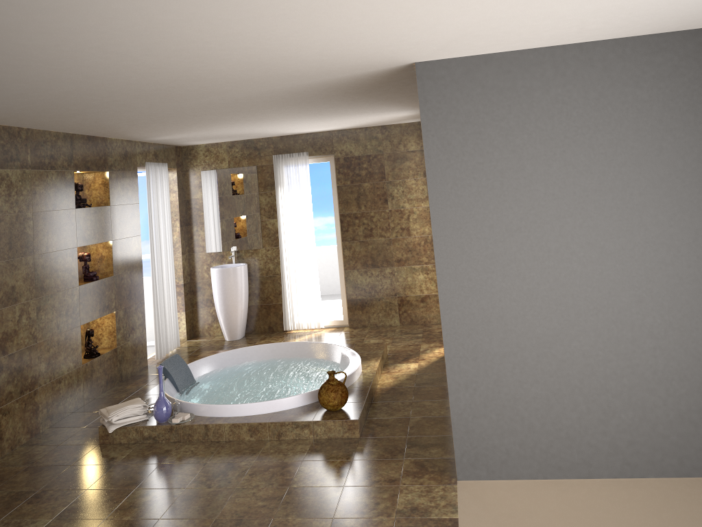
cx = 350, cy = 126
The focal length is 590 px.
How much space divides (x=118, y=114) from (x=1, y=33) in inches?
94.4

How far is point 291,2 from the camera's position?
7.62 feet

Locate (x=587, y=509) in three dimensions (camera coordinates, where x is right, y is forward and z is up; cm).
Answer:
(123, 307, -198)

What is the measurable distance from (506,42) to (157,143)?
512cm

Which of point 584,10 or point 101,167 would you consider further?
point 101,167

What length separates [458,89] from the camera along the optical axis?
3662 mm

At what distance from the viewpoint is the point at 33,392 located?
479 centimetres

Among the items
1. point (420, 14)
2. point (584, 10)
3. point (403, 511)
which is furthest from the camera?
point (403, 511)

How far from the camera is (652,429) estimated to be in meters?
3.33

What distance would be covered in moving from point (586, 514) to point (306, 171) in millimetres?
5145

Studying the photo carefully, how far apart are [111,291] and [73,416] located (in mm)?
1207

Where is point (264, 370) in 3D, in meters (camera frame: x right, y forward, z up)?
(-0.83, 5.68, -2.34)

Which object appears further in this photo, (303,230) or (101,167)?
(303,230)

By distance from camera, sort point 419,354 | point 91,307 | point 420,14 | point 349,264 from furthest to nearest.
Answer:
point 349,264 > point 419,354 > point 91,307 > point 420,14

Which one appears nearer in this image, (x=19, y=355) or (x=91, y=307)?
(x=19, y=355)

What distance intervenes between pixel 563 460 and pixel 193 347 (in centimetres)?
496

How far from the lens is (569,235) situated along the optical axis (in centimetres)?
349

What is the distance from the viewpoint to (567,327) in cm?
345

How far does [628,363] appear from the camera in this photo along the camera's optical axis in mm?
3380

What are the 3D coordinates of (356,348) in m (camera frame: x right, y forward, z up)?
(0.05, 6.01, -2.25)

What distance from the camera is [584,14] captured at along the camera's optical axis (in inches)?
114

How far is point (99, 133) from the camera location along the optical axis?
5.84 meters

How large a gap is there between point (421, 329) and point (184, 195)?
3.51 meters
